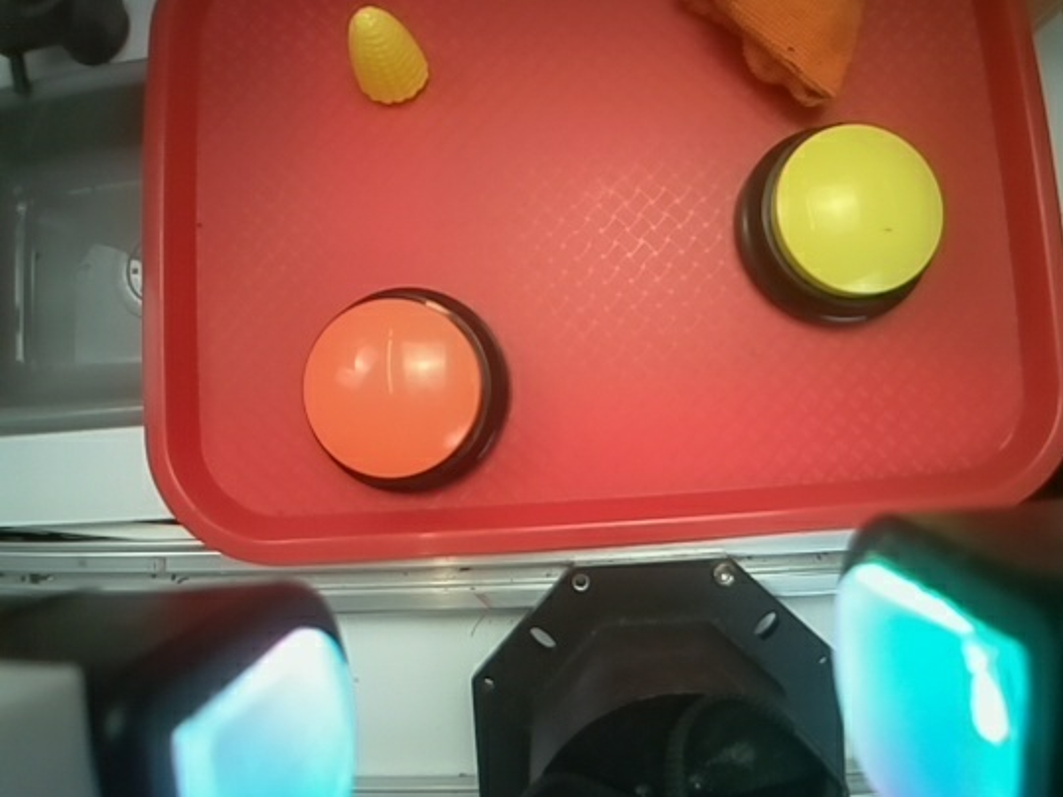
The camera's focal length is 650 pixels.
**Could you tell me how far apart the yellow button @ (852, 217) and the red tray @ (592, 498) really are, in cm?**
15.8 cm

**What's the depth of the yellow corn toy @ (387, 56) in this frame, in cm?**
27.5 cm

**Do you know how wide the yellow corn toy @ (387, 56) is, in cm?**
3.0 cm

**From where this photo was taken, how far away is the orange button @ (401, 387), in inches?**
9.8 in

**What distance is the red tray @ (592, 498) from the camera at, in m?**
0.285 m

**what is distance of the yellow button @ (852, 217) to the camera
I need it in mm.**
254 mm

